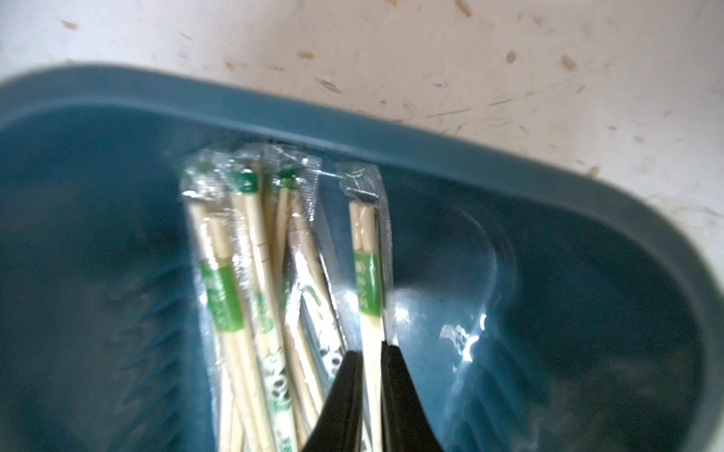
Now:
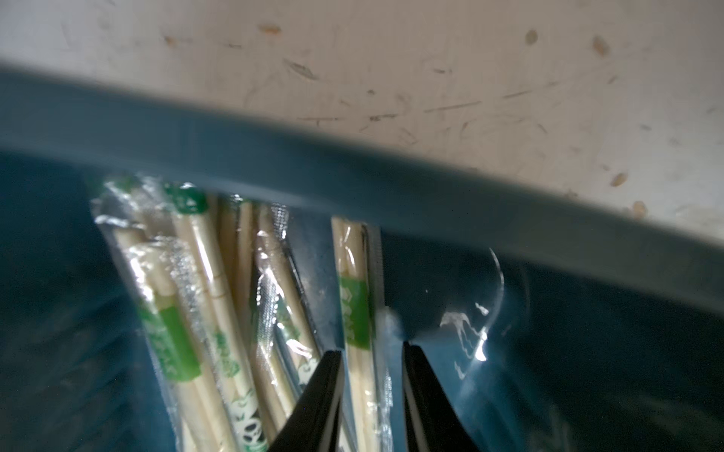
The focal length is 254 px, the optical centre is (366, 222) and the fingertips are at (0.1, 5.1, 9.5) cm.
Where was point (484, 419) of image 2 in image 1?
[482, 387]
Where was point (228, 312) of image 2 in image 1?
[267, 276]
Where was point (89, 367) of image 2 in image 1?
[149, 326]
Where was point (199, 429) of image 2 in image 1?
[237, 380]
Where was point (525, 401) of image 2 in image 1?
[521, 370]
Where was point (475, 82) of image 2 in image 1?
[467, 93]
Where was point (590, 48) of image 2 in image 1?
[559, 64]
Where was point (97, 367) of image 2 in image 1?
[155, 327]
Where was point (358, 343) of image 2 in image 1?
[371, 312]
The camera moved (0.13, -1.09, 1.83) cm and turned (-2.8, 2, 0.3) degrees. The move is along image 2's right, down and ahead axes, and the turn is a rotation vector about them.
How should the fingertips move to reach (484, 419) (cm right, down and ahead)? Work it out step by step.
Match in image 1: (482, 387)
Lens distortion: small
Corrected for the turn = (482, 387) rotated by (2.8, -2, -0.3) degrees = (469, 367)
Shift in y = 367 - 419 = -52 px
Pixels from centre = 367 - 222 = 145 px
Depth = (focal length * move down - pixels from centre * move ahead) / shift = (254 * (-1.09) - 145 * 1.83) / (-52) = (-276.86 - 265.35) / (-52) = -542.21 / (-52) = 10.4 cm
Right of the camera: about 4.8 cm
Down from the camera: about 7.6 cm
From the fingertips = (right, down, depth) - fingertips = (4.8, 7.6, 10.4) - (0.1, 5.1, 9.5) = (4.7, 2.5, 0.9) cm
Between the fingers? no
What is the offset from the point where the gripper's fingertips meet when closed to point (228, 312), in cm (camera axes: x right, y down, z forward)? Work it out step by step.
Match in image 1: (267, 276)
Lens distortion: small
Corrected for the turn = (267, 276) rotated by (2.8, -2, -0.3) degrees = (258, 264)
Shift in y = 264 - 312 = -48 px
Pixels from centre = 264 - 222 = 42 px
Depth = (focal length * move down - pixels from centre * move ahead) / shift = (254 * (-1.09) - 42 * 1.83) / (-48) = (-276.86 - 76.86) / (-48) = -353.72 / (-48) = 7.4 cm
Right of the camera = (x - centre x) * depth / focal length = (228 - 366) * 7.4 / 254 = -4.0 cm
Down from the camera = (y - centre y) * depth / focal length = (312 - 222) * 7.4 / 254 = 2.6 cm
From the fingertips = (right, down, depth) - fingertips = (-4.0, 2.6, 7.4) - (0.1, 5.1, 9.5) = (-4.1, -2.5, -2.1) cm
Between the fingers? no
